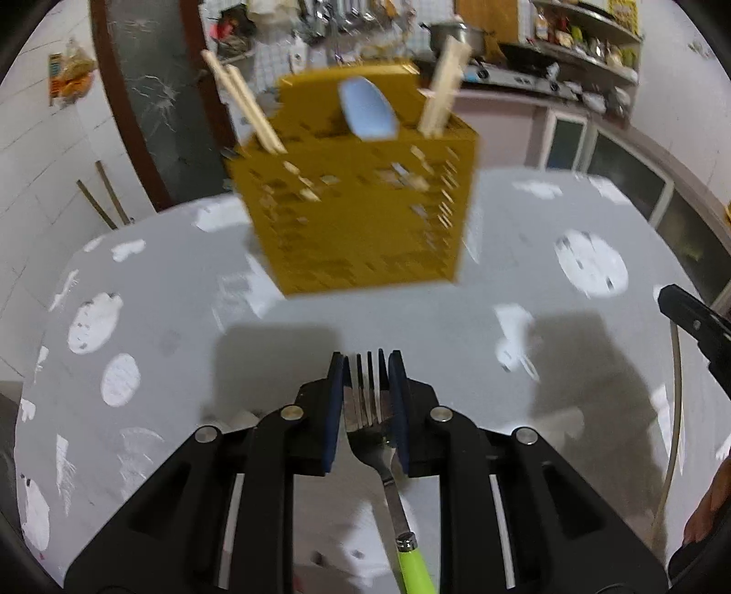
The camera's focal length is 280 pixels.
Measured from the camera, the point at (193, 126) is 107.5cm away.
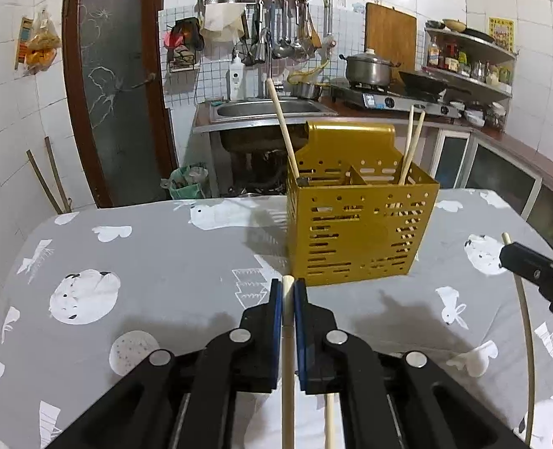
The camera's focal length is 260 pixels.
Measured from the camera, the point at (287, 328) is 11.1cm away.
